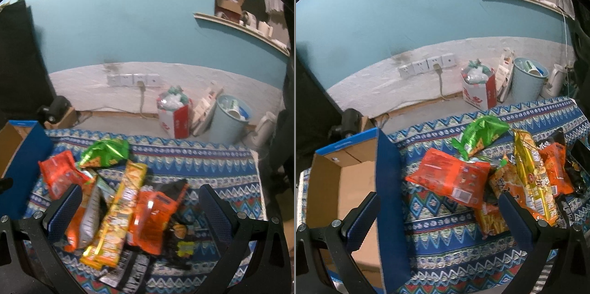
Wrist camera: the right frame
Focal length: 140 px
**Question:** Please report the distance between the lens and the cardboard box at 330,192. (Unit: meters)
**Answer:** 0.292 m

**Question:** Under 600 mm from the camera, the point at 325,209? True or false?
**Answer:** True

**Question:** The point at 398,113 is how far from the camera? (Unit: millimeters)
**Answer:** 976 mm

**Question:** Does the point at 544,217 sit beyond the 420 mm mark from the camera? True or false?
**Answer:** False

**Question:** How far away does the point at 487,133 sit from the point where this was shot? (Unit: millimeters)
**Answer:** 310 mm

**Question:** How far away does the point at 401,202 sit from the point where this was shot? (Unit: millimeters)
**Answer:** 284 mm

